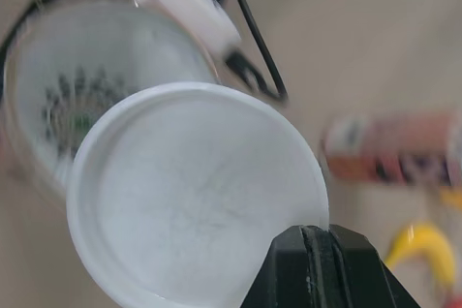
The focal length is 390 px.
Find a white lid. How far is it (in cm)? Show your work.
Location: (191, 174)
Edge pixels: (103, 289), (273, 110)
Size in the image = √((273 − 103)² + (289 − 110)²) = 247 px
Real size ≈ 6.6 cm
Depth = focal length × real size / size in the image = 390 × 6.6 / 247 = 10.4 cm
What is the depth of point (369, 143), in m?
0.336
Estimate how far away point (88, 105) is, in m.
0.150
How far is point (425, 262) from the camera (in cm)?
52.7
